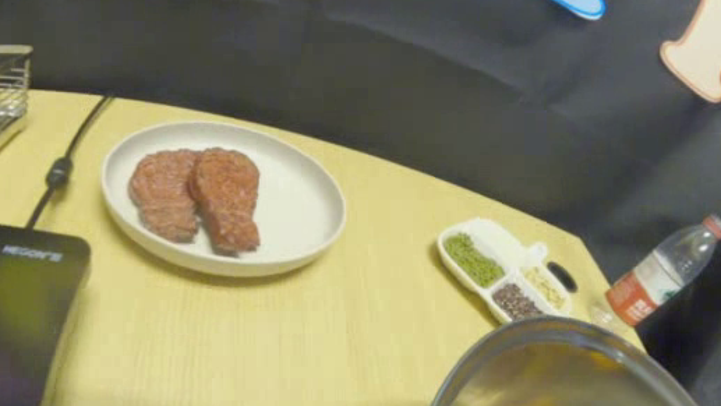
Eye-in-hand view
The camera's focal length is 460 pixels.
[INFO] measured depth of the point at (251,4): 51 centimetres.
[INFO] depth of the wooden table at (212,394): 23 centimetres.
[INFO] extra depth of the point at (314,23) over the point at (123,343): 31 centimetres.
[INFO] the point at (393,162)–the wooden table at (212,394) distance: 51 centimetres.
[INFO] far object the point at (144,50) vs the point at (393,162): The point at (393,162).
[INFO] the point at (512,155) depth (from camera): 69 centimetres.
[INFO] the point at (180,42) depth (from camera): 51 centimetres.
